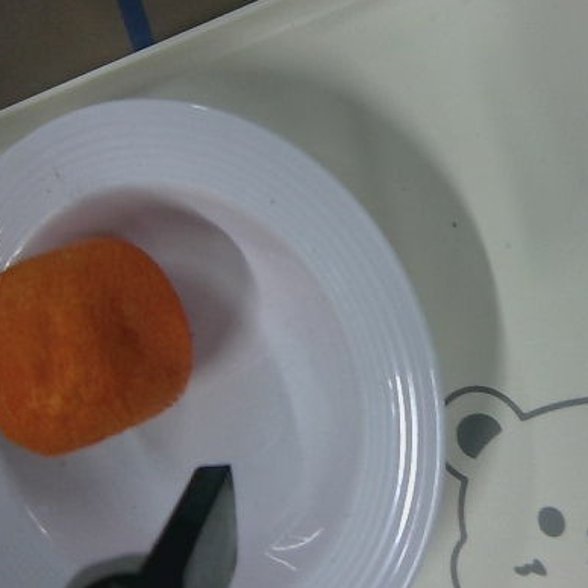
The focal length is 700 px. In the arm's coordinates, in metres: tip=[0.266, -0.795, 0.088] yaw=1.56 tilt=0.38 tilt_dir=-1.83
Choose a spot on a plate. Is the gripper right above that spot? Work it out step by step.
Plate: at (312, 393)
Going straight down, the gripper lands at: (509, 395)
Error right in the image ≈ -0.074 m
Error up in the image ≈ -0.003 m
Image right, in the arm's axes = (cos(yaw), sin(yaw)) = (cos(1.56), sin(1.56)) = (0.011, 1.000)
Image up, in the arm's axes = (-sin(yaw), cos(yaw)) = (-1.000, 0.011)
Move = error right × image right + error up × image up = -0.074 × (0.011, 1.000) + (-0.003) × (-1.000, 0.011) = (0.002, -0.074) m
New position = tip + move = (0.266, -0.795) + (0.002, -0.074) = (0.268, -0.869) m
Distance to move = √(0.002² + (-0.074)²) = 0.074 m
Lined up (within 0.02 m)? 0.074 ≥ 0.02, so no
